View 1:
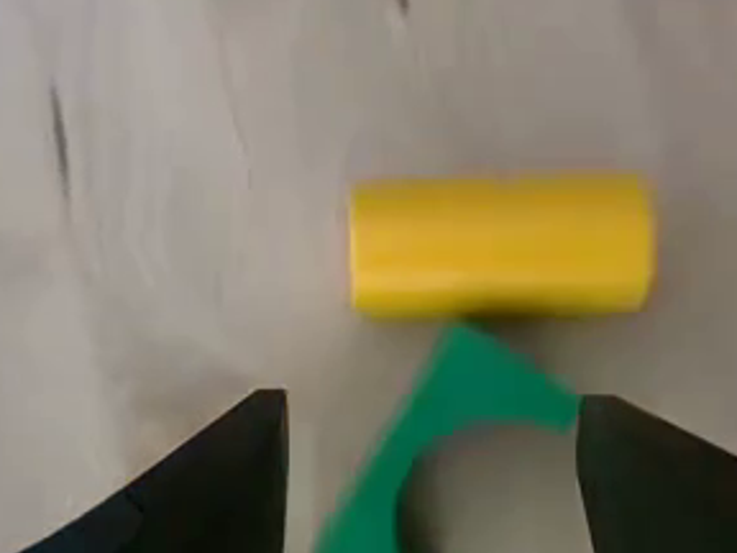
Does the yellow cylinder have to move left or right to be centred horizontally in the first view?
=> left
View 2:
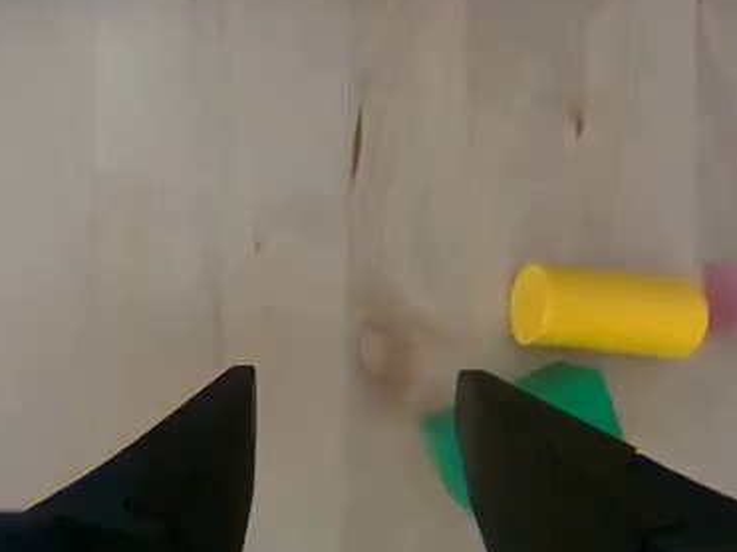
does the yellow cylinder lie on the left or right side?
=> right
